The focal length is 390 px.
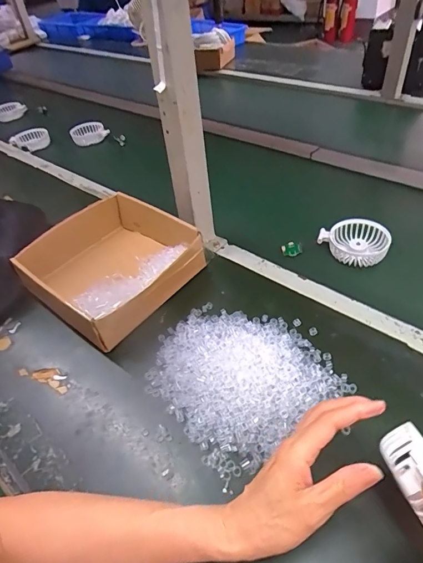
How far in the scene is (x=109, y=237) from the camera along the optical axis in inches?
26.19

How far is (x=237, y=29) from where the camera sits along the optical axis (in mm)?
1501

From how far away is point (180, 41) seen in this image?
0.441 meters

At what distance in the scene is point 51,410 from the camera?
454mm

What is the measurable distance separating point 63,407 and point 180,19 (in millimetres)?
470

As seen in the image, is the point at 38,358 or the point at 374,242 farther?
the point at 374,242

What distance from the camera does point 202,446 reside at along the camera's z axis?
1.310 ft

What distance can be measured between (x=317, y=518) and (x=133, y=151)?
131.0 cm

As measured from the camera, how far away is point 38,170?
921 mm

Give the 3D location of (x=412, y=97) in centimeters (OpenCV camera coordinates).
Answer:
(52.8, -48.4, 101.5)

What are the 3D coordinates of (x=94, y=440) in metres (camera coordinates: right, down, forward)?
(-0.128, 0.174, 0.423)

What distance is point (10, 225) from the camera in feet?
2.131

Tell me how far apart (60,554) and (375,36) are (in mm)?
1263

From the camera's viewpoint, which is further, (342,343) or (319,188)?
(319,188)

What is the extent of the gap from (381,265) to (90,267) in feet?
1.515

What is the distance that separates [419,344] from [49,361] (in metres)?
0.470

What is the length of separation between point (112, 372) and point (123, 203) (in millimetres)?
290

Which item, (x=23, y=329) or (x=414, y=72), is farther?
(x=414, y=72)

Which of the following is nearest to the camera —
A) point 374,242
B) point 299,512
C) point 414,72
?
point 299,512

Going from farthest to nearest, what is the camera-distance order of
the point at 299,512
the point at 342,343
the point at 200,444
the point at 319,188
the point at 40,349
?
the point at 319,188 > the point at 40,349 > the point at 342,343 > the point at 200,444 > the point at 299,512

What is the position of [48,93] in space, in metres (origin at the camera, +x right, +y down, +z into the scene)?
(-0.586, -0.677, 1.388)

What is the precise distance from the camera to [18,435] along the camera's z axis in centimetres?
43.6

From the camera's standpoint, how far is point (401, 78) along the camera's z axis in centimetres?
100.0
